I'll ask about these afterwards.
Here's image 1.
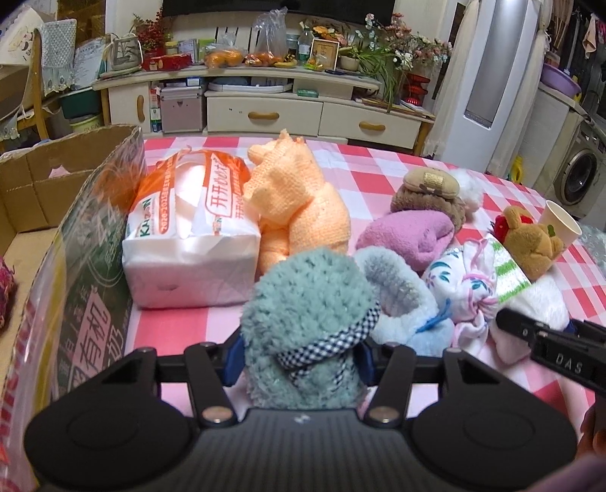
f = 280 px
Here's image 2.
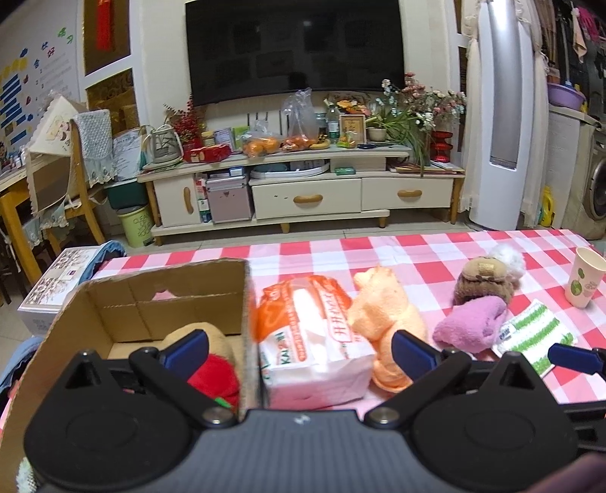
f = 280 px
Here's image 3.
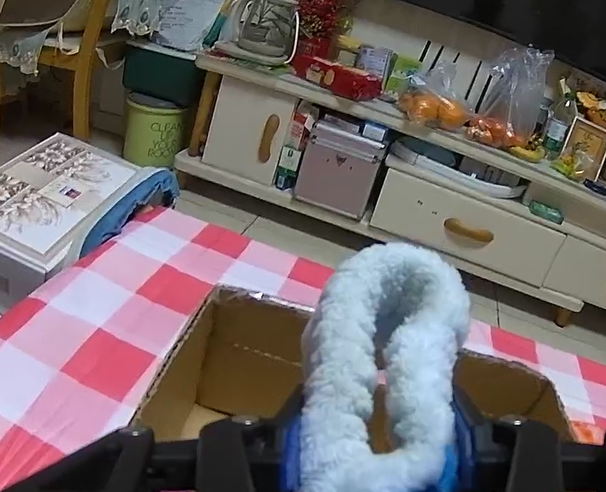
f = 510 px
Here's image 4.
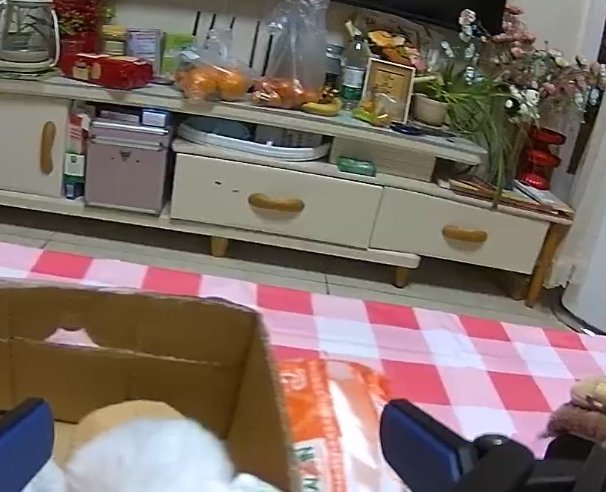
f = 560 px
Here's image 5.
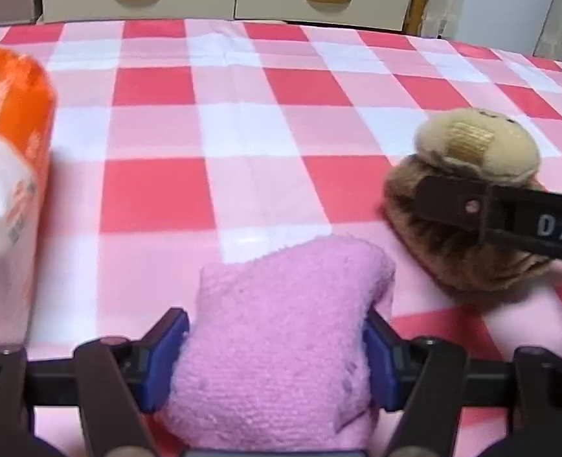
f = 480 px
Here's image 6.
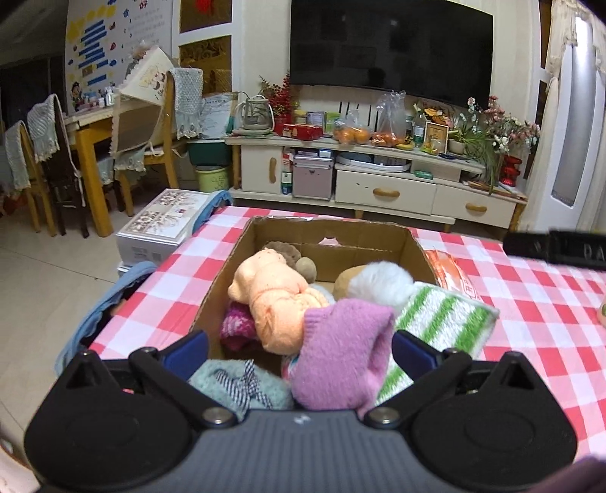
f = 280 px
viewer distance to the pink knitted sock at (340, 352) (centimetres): 16
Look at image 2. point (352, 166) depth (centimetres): 125
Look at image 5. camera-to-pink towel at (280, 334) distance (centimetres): 12
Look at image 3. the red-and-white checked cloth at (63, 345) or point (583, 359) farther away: point (583, 359)
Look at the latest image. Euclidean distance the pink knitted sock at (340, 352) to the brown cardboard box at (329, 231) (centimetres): 21
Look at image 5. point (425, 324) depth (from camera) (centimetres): 18
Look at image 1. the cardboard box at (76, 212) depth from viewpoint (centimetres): 10
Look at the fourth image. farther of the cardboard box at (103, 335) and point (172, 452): cardboard box at (103, 335)
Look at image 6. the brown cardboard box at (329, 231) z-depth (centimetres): 35
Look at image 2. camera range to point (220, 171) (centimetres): 123
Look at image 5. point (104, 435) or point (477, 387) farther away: point (477, 387)
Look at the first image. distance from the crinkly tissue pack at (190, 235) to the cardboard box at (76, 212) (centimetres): 7
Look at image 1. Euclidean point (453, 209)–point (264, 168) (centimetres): 18
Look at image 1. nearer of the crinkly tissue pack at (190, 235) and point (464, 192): crinkly tissue pack at (190, 235)
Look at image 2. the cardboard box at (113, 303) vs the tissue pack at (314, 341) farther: cardboard box
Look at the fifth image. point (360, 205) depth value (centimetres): 23
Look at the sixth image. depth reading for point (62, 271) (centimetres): 108
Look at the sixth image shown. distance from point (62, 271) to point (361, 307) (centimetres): 158
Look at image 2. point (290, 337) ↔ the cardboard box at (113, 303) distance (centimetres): 20
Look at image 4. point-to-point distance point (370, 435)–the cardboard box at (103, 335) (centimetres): 15
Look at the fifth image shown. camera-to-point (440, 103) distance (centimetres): 33
